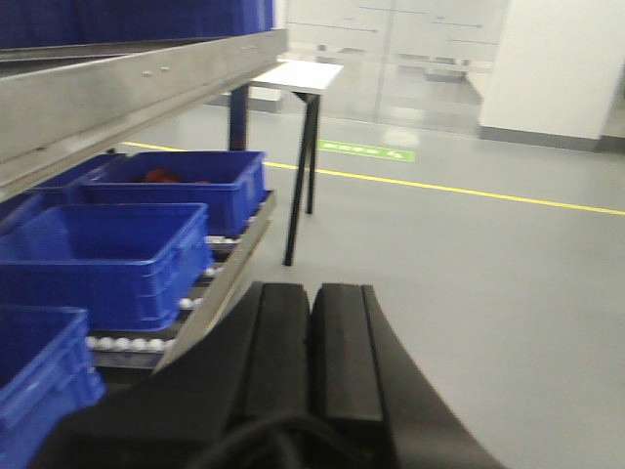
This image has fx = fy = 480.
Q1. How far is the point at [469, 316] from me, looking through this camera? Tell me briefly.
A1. Looks like 5.8 feet.

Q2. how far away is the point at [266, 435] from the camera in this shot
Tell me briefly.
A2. Estimated at 0.2 feet.

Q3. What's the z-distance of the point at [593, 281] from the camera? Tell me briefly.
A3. 6.8 feet.

